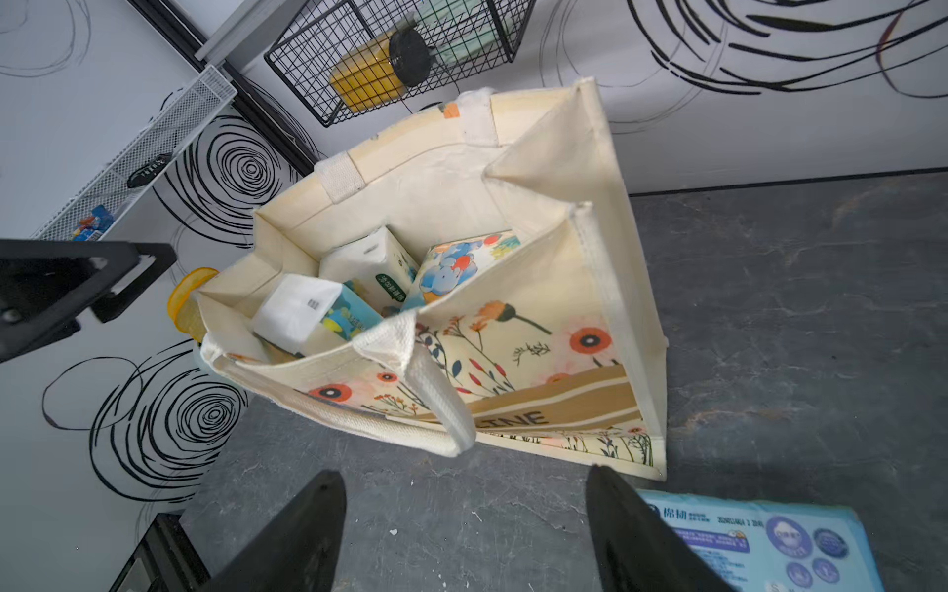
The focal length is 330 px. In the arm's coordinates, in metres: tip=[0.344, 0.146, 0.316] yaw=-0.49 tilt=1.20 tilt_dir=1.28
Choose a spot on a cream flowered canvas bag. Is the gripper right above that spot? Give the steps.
Cream flowered canvas bag: pixel (525, 364)
Where the gripper would land: (618, 558)
Gap right in the image: about -0.005 m
Gap up in the image: about 0.082 m
Image right, in the arm's axes = (cos(yaw), sin(yaw)) = (cos(-0.49), sin(-0.49)) = (0.882, -0.471)
Image up, in the arm's axes = (-sin(yaw), cos(yaw)) = (0.471, 0.882)
Move = gap right * image right + gap up * image up = -0.005 * (0.882, -0.471) + 0.082 * (0.471, 0.882) = (0.034, 0.075) m
Target = tip + move = (0.344, 0.146) + (0.034, 0.075) = (0.378, 0.221) m
Distance to move = sqrt(0.034^2 + 0.075^2) = 0.082 m
Lined up (within 0.02 m)? 0.082 >= 0.02, so no
